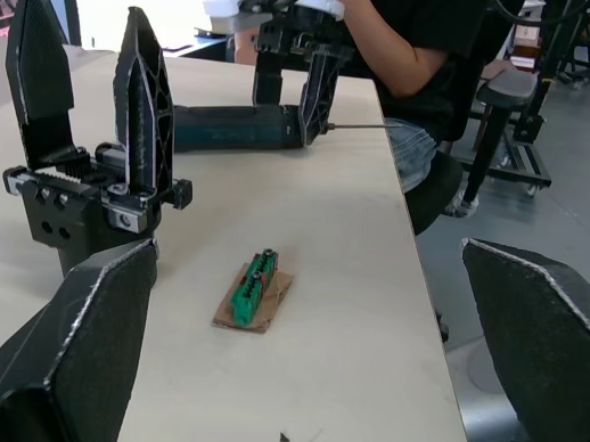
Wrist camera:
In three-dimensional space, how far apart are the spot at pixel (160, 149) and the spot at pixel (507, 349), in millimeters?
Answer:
It comes to 152 millimeters.
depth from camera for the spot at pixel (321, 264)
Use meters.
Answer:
About 0.276 meters from the camera.
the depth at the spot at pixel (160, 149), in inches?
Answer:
Close to 7.4 inches.
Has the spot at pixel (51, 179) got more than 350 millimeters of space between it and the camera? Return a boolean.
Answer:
false
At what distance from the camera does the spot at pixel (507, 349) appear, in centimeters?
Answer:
Maybe 8.6 centimeters.
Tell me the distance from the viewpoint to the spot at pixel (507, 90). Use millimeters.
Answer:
Approximately 912 millimeters.
